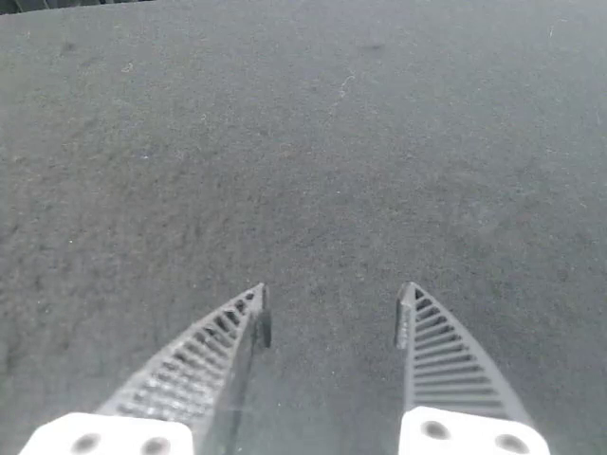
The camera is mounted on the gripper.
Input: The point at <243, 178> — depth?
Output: 249 mm.
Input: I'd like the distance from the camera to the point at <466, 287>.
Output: 211 mm.
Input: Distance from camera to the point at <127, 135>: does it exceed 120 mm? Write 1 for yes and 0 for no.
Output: 1
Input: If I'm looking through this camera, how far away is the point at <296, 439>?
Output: 175 mm.
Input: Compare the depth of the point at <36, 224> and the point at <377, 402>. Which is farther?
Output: The point at <36, 224>.
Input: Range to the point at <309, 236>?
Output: 227 mm.
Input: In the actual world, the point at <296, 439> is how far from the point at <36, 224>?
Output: 178 mm.
